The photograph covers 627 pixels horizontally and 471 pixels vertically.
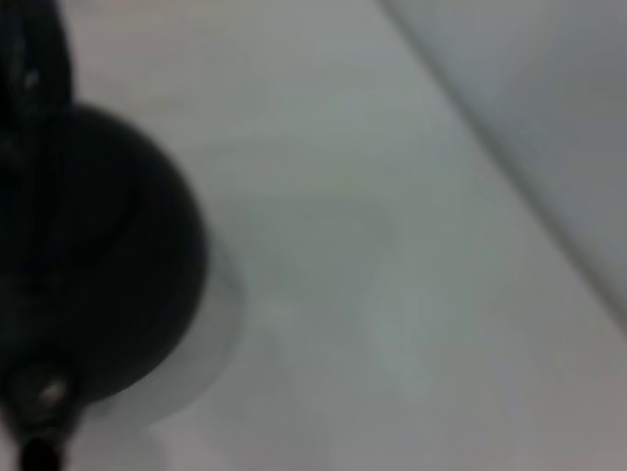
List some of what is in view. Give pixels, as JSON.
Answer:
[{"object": "handle", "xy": [20, 39]}]

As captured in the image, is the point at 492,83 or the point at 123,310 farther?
the point at 492,83

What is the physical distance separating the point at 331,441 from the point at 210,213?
0.123 metres

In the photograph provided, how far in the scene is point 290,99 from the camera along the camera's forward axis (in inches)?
16.95

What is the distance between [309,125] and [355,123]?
1.02 inches

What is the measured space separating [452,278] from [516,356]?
0.048m

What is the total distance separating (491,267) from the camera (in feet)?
1.281

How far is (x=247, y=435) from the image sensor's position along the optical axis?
31.9 cm

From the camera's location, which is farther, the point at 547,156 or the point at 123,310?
the point at 547,156

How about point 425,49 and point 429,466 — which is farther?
point 425,49

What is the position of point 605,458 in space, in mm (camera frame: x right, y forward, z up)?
(127, 342, -97)

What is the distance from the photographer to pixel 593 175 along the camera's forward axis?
0.395 meters

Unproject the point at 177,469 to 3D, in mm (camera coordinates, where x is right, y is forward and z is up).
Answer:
(-53, 307, -91)

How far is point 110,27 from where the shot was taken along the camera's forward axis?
1.428 feet

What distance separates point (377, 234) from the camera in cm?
38.9

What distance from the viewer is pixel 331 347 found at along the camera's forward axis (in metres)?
0.349

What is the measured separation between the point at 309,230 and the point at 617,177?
0.497ft

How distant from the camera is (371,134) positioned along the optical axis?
42.8 centimetres
